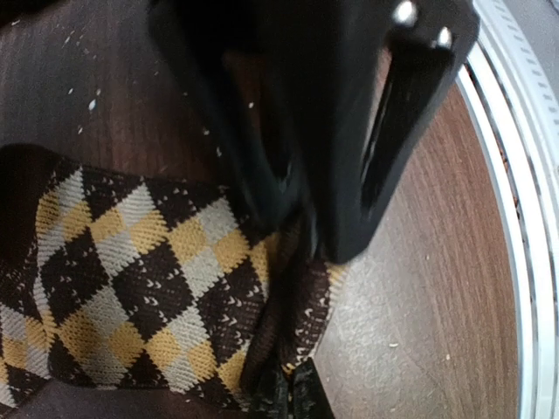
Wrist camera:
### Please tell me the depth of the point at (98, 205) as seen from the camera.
Seen from the camera, the point at (98, 205) lies at a depth of 0.089 m.

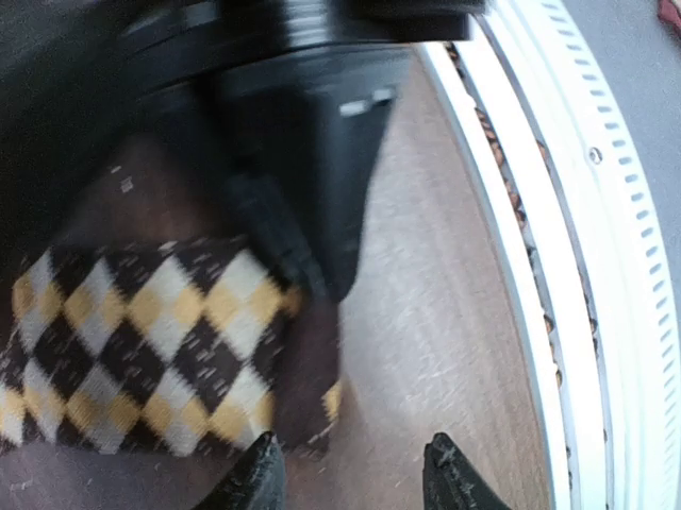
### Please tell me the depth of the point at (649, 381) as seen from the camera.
Seen from the camera, the point at (649, 381) lies at a depth of 0.157 m.

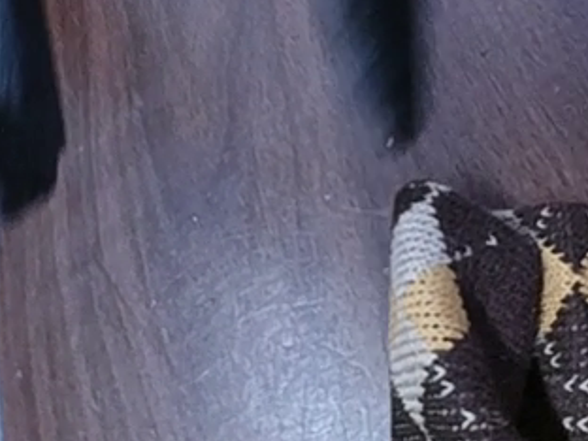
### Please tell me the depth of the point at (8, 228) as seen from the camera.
Seen from the camera, the point at (8, 228) lies at a depth of 0.191 m.

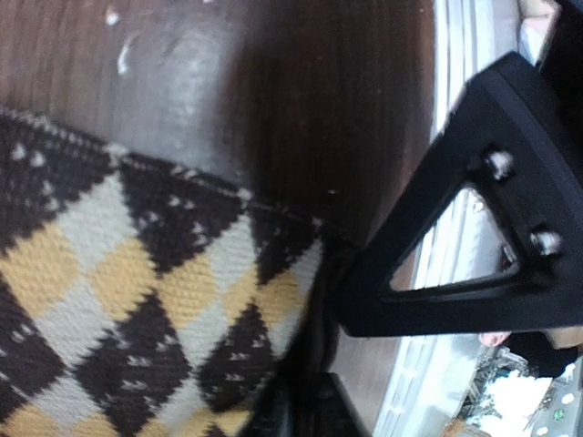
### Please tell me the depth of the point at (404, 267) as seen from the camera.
Seen from the camera, the point at (404, 267) lies at a depth of 0.144 m.

